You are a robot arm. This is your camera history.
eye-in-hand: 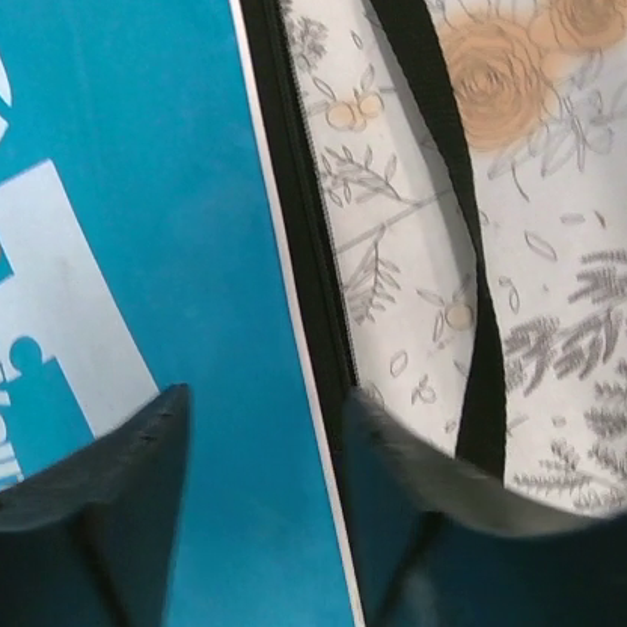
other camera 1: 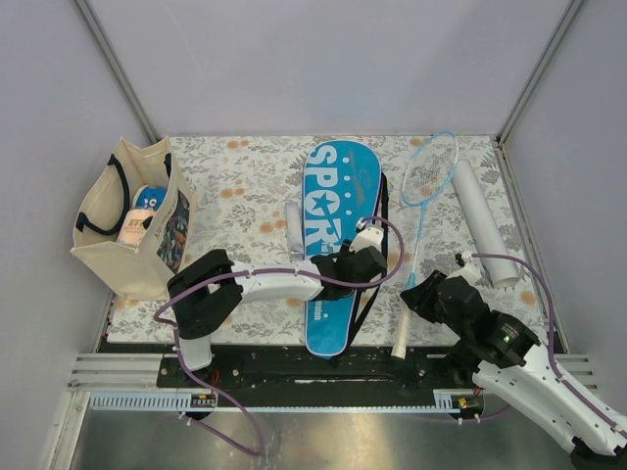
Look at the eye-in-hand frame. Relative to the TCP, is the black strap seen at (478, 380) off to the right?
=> Yes.
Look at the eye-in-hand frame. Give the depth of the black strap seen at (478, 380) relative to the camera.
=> Around 19.6 centimetres.
